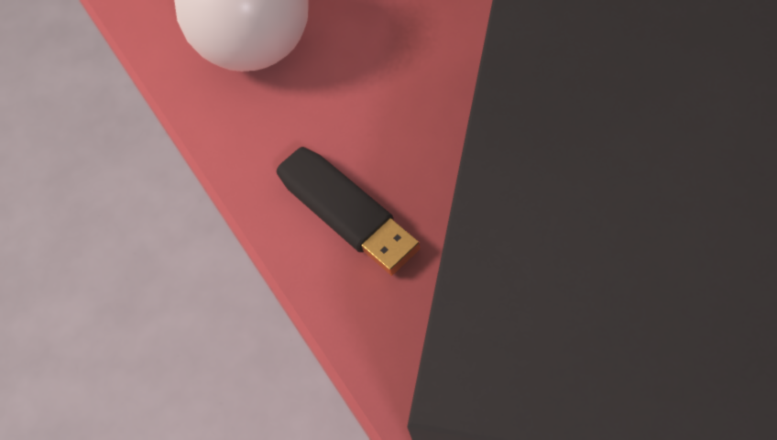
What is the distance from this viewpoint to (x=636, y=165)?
18.3cm

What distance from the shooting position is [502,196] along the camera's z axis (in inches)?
7.24

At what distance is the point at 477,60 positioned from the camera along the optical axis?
0.28 metres

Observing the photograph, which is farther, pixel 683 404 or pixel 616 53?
pixel 616 53

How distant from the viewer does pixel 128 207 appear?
1045 millimetres

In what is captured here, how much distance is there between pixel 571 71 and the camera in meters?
0.20

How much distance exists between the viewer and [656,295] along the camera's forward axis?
16.9 centimetres

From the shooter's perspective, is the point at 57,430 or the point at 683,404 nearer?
the point at 683,404

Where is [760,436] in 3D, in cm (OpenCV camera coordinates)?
(6.8, 3.9, 15.3)

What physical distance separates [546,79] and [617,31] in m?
0.02

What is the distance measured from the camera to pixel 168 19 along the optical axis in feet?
1.00

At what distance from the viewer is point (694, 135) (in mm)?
185

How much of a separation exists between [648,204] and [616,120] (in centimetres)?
2.3

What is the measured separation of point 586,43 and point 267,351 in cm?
77.3

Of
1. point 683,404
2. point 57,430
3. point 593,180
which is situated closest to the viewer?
point 683,404

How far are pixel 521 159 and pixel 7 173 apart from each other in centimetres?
104.8

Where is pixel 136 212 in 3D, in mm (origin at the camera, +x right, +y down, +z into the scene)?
(-310, -10, 1040)

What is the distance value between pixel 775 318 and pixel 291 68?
7.02 inches

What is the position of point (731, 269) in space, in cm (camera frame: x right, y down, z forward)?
(6.9, 1.0, 16.9)

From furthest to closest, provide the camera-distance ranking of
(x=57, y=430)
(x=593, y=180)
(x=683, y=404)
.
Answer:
1. (x=57, y=430)
2. (x=593, y=180)
3. (x=683, y=404)

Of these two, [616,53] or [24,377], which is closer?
[616,53]

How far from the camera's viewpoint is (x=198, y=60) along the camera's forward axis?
294mm

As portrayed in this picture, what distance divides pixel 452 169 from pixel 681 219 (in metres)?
0.09
